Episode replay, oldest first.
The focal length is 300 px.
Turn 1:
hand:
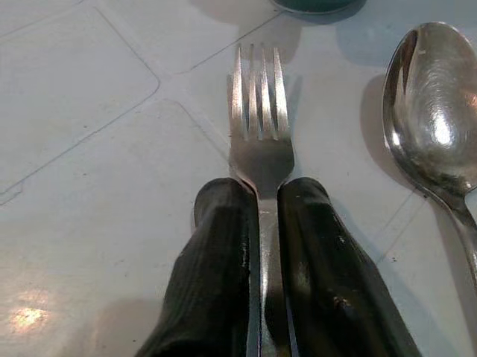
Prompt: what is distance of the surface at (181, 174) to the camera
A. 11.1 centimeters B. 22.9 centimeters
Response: A. 11.1 centimeters

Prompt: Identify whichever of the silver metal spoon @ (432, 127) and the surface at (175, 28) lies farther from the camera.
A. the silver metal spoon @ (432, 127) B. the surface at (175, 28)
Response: B. the surface at (175, 28)

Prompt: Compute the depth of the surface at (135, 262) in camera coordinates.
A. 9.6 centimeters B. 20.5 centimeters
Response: A. 9.6 centimeters

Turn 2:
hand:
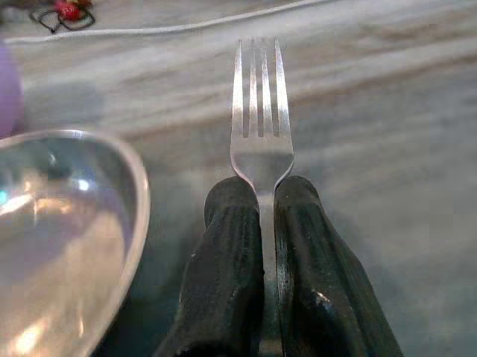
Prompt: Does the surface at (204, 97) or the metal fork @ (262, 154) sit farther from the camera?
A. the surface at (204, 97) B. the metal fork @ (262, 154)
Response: A. the surface at (204, 97)

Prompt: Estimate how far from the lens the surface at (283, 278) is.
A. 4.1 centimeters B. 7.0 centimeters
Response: B. 7.0 centimeters

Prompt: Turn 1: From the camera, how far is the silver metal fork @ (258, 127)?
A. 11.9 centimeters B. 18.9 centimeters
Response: A. 11.9 centimeters

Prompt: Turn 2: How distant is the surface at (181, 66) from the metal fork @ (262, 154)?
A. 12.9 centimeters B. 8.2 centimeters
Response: A. 12.9 centimeters

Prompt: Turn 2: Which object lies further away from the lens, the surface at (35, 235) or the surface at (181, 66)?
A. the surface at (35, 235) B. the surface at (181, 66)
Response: B. the surface at (181, 66)

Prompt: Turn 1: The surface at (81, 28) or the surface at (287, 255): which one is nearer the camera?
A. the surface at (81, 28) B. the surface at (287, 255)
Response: B. the surface at (287, 255)

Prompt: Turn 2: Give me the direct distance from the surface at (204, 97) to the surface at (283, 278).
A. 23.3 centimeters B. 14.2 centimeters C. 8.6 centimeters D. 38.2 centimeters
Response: B. 14.2 centimeters

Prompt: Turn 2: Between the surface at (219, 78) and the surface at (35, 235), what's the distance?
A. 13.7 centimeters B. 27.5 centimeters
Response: A. 13.7 centimeters

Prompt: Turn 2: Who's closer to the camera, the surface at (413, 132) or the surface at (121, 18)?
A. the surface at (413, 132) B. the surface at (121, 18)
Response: A. the surface at (413, 132)

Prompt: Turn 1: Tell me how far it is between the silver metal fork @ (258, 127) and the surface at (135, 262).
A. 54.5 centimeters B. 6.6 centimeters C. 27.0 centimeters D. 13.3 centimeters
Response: B. 6.6 centimeters

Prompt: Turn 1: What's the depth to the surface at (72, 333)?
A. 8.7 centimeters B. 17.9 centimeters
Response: A. 8.7 centimeters

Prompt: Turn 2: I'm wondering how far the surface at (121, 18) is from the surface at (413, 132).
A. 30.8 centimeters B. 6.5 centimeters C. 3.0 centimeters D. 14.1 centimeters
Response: A. 30.8 centimeters

